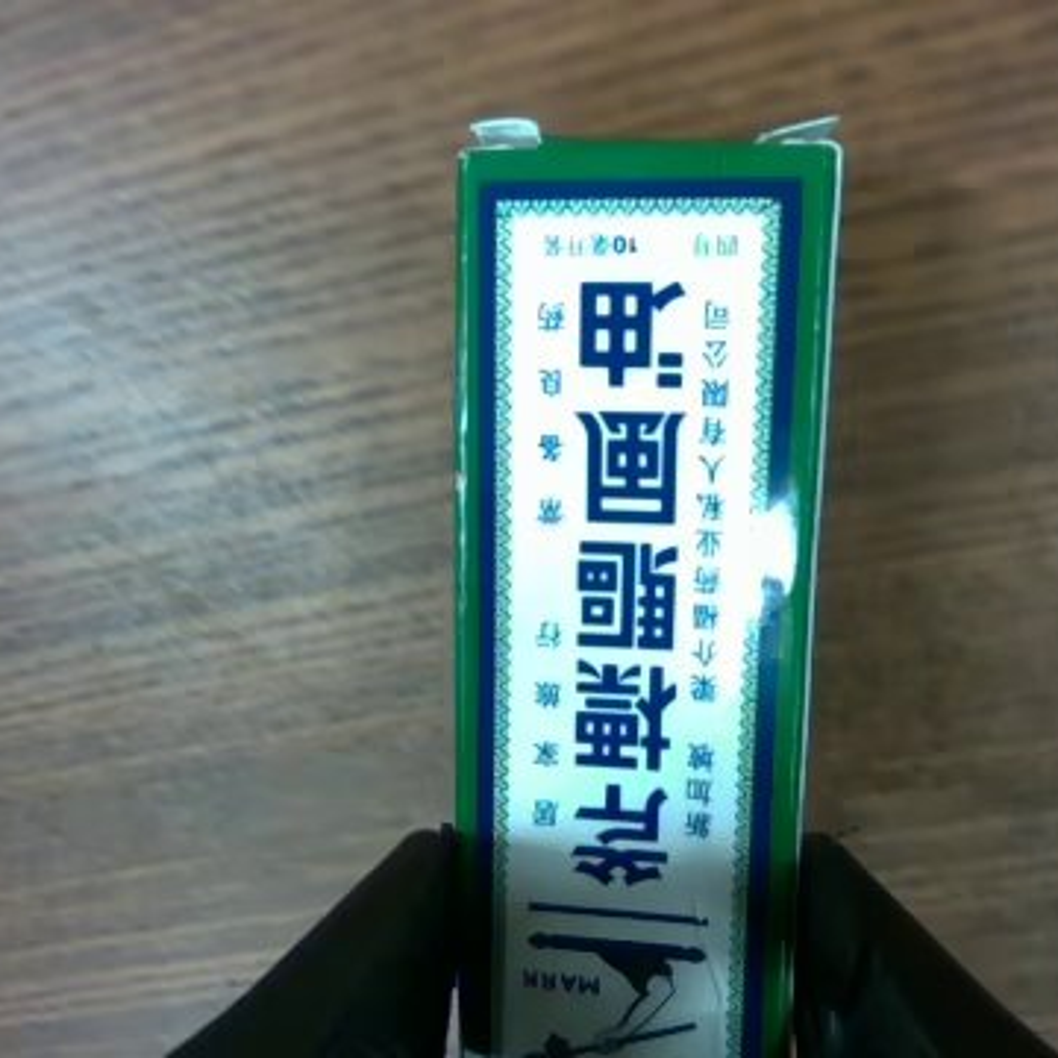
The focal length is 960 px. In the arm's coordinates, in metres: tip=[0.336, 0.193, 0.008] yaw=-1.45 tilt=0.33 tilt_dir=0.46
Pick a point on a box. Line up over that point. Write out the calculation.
Box: at (648, 248)
Spot straight below the gripper: (620, 877)
Offset right in the picture ~ 0.003 m
Offset up in the picture ~ 0.059 m
Picture right, in the arm's axes = (cos(yaw), sin(yaw)) = (cos(-1.45), sin(-1.45)) = (0.121, -0.993)
Picture up, in the arm's axes = (-sin(yaw), cos(yaw)) = (0.993, 0.121)
Move = offset right * picture right + offset up * picture up = 0.003 * (0.121, -0.993) + 0.059 * (0.993, 0.121) = (0.059, 0.004) m
New position = tip + move = (0.336, 0.193) + (0.059, 0.004) = (0.395, 0.197) m
Distance to move = sqrt(0.059**2 + 0.004**2) = 0.059 m
Lined up to begin with (within 0.02 m)? 0.059 >= 0.02, so no
